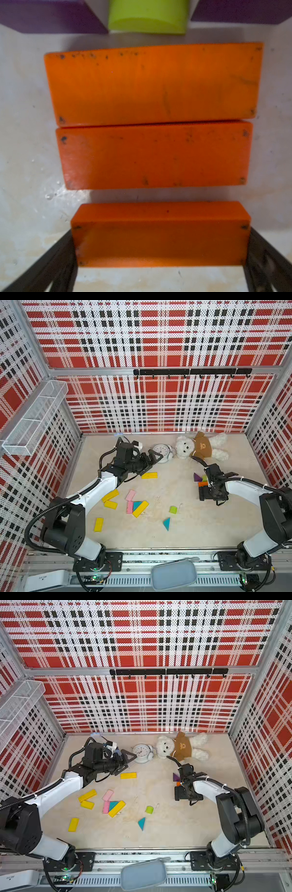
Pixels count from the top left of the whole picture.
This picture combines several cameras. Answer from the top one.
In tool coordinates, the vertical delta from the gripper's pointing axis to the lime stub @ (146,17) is ten centimetres up.
